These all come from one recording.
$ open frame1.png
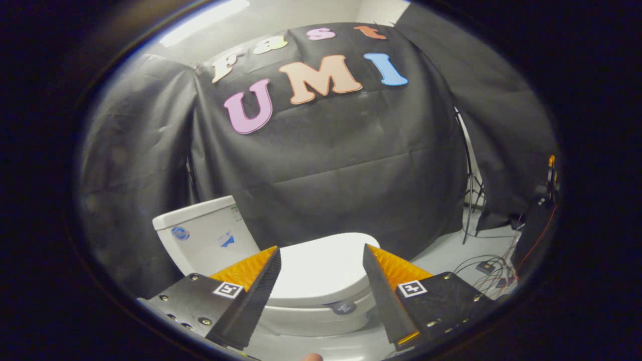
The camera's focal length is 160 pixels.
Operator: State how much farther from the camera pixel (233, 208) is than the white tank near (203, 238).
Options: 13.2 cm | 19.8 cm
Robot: 19.8 cm
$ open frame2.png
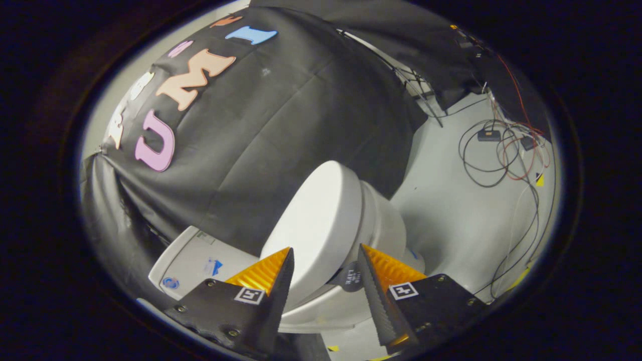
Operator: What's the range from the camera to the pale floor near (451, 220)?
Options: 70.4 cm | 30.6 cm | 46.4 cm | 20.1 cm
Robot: 46.4 cm
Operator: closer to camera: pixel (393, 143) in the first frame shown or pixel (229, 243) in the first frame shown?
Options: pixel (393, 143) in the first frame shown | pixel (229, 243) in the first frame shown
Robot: pixel (229, 243) in the first frame shown
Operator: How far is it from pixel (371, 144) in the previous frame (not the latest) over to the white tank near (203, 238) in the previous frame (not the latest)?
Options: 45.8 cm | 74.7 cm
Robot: 74.7 cm
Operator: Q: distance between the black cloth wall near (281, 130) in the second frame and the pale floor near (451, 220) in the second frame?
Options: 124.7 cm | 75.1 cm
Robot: 75.1 cm
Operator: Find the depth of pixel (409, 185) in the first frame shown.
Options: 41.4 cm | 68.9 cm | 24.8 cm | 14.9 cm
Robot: 68.9 cm
